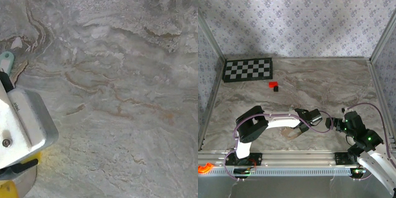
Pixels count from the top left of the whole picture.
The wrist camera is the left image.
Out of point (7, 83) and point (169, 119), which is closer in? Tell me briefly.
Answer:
It looks like point (7, 83) is nearer.
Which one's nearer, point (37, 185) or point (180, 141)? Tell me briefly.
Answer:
I'd say point (180, 141).
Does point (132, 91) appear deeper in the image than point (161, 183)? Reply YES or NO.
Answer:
YES
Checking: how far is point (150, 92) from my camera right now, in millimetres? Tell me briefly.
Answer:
That's 224mm.
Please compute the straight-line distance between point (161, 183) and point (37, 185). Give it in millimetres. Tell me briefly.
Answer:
The distance is about 135mm.
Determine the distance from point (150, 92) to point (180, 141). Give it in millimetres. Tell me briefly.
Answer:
54mm or so.
